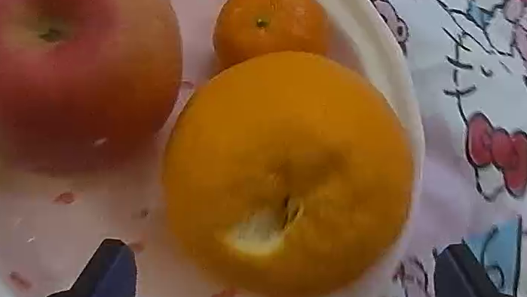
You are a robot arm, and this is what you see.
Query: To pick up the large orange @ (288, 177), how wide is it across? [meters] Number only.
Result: 0.075
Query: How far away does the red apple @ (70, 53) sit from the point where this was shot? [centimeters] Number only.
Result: 12.1
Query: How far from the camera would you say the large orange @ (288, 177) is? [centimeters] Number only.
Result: 12.4
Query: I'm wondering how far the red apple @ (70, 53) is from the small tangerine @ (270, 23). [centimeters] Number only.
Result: 7.7
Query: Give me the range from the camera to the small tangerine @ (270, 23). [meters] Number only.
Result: 0.171
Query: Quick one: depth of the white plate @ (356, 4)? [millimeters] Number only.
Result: 193
